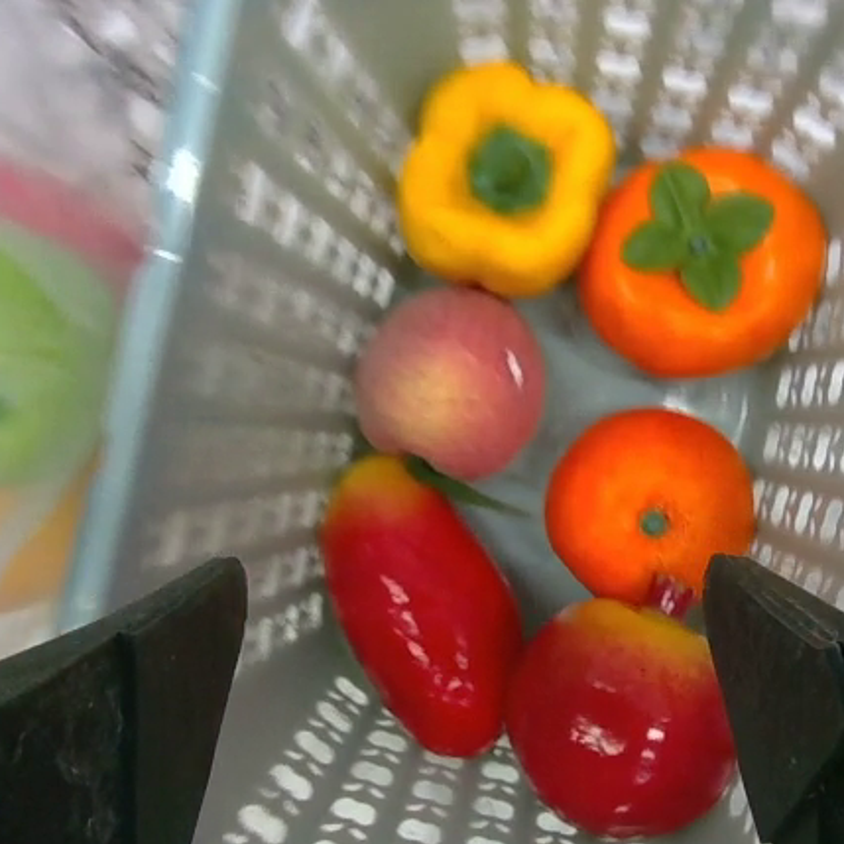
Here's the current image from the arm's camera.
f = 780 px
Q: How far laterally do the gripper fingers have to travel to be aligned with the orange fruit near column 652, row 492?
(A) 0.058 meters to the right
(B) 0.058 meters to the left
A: A
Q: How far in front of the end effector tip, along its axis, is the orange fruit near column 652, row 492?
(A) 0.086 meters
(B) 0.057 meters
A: A
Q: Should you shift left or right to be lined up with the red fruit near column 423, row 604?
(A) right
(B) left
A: B
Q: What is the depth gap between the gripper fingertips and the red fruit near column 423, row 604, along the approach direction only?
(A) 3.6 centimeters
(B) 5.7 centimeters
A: B
